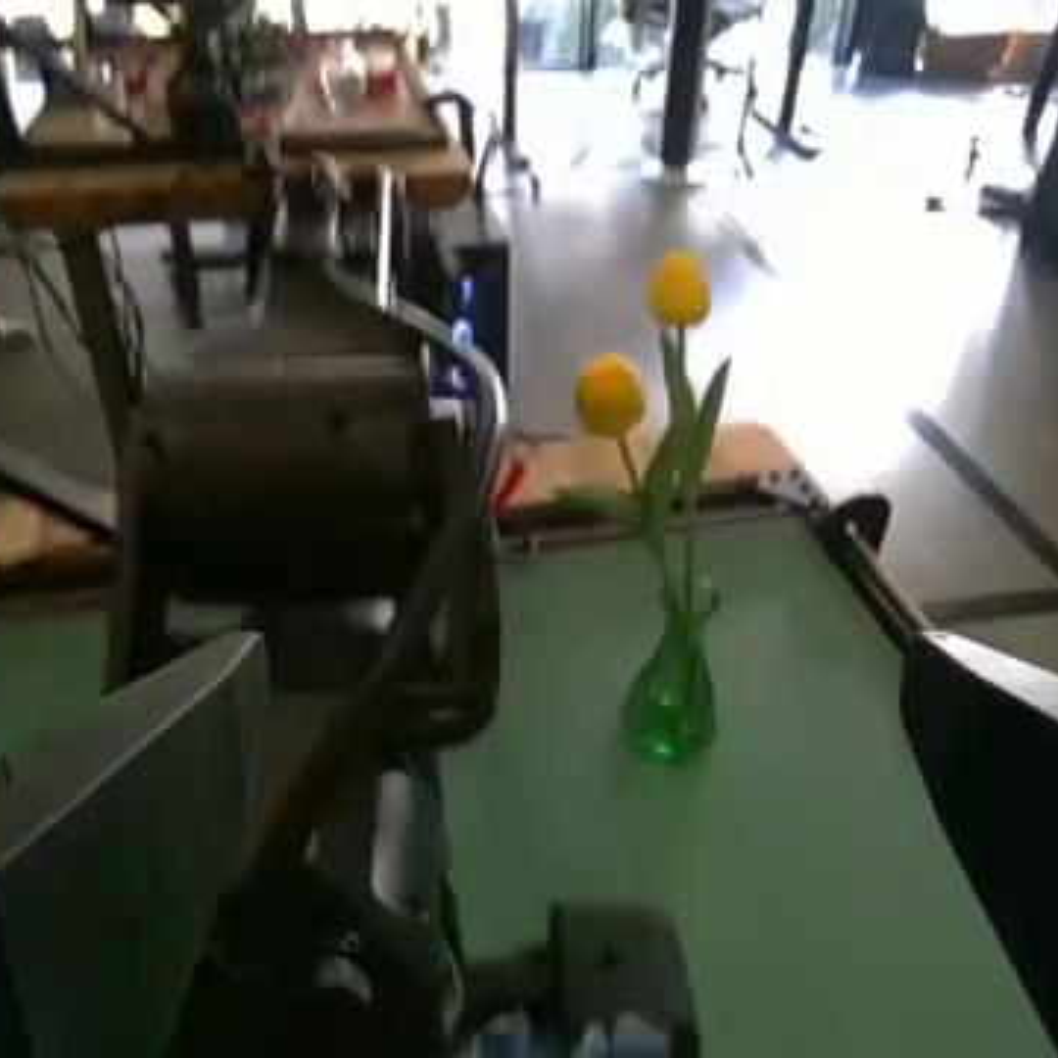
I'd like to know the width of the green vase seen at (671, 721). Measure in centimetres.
I'd say 5.3 centimetres.
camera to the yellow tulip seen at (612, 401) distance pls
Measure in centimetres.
About 43.9 centimetres from the camera.
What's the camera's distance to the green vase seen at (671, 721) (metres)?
It's roughly 0.639 metres from the lens.
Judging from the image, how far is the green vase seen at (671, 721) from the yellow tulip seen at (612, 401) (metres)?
That's roughly 0.283 metres.
